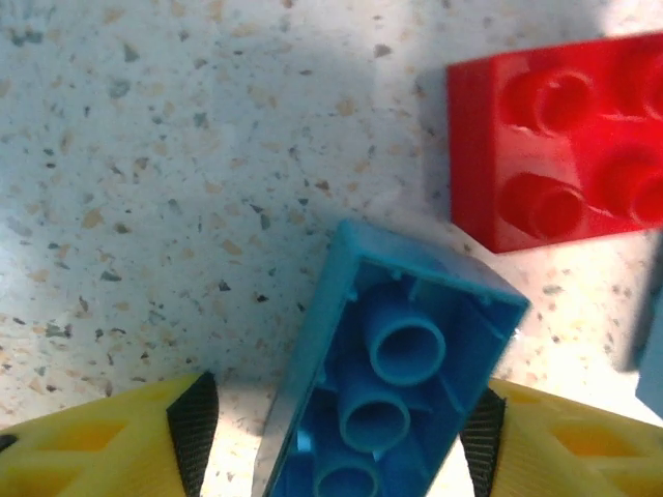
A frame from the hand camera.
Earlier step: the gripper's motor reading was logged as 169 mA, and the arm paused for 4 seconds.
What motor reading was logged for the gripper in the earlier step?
The logged motor reading was 169 mA.

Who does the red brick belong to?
I can't tell from the photo who owns it.

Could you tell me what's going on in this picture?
A gripper with yellow and black fingers is at a blue toy brick whose hollow underside is showing, with a red studded brick nearby and part of another blue object at the right edge.

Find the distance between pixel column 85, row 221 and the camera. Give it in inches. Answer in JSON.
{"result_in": 3.1}

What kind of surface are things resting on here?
They're on a pale, speckled surface with small brown and grey flecks.

